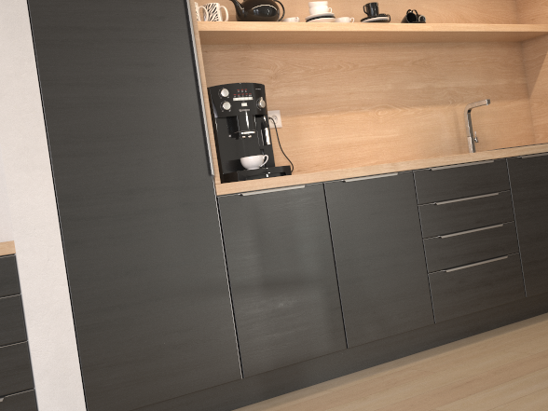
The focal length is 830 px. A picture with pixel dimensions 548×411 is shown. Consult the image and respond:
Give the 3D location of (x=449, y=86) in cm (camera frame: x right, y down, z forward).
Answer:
(100, -68, 465)

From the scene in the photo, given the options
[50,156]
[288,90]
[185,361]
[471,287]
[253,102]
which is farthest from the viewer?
[288,90]

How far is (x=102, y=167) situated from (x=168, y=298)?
517 mm

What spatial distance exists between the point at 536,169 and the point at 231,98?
1708 mm

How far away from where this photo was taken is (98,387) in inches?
110

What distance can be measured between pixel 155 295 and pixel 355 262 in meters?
0.91

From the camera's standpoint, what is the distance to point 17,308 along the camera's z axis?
268 cm

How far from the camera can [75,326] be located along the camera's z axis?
2.77 meters

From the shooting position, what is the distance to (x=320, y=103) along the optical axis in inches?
163

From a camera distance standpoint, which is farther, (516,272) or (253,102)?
(516,272)

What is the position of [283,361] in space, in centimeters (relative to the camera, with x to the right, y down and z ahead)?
(4, 60, 320)

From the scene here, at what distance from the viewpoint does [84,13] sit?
9.43 ft

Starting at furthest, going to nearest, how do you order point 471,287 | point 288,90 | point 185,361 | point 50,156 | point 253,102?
point 288,90, point 471,287, point 253,102, point 185,361, point 50,156

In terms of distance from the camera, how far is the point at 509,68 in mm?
4935

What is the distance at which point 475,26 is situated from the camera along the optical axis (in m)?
4.43

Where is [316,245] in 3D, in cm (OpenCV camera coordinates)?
(17, 16, 333)

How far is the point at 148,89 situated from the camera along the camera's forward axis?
2983 millimetres

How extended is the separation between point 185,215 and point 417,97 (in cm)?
195

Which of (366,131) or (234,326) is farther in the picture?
(366,131)

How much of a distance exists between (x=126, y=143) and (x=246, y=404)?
1.08m

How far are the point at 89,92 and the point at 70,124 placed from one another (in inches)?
5.3

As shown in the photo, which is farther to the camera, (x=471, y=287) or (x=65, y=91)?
(x=471, y=287)

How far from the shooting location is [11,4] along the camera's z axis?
2738 mm
